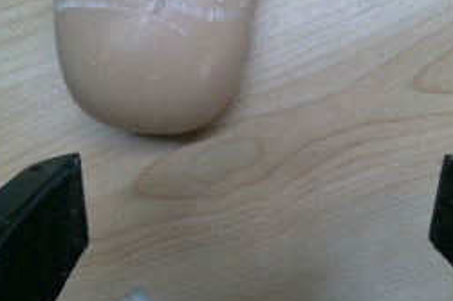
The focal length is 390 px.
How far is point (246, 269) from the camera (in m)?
0.13
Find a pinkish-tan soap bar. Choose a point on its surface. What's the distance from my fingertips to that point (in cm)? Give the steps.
Where the fingertips would meet: at (253, 173), depth ≈ 11.2 cm
Pinkish-tan soap bar: at (156, 6), depth ≈ 10.2 cm
Ahead = object depth - fingertip depth = 10.2 - 11.2 = -1.0 cm
Right of the fingertips ≈ -2.6 cm
Down from the fingertips ≈ -4.4 cm
Distance = sqrt(ahead^2 + right^2 + down^2) = sqrt((-1.0)^2 + (-2.6)^2 + (-4.4)^2) = 5.2 cm
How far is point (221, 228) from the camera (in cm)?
13.3
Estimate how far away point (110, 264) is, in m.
0.14
